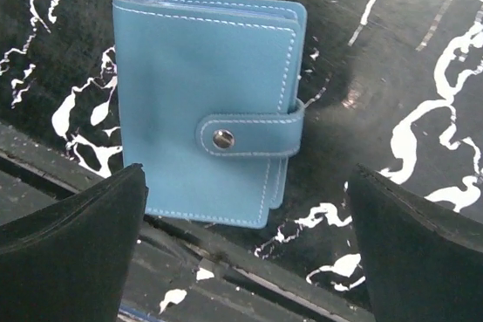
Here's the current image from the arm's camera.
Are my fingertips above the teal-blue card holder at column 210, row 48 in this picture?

No.

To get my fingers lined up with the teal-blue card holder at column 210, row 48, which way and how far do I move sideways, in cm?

1.3 cm left.

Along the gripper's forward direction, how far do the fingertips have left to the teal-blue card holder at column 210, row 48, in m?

0.036 m.

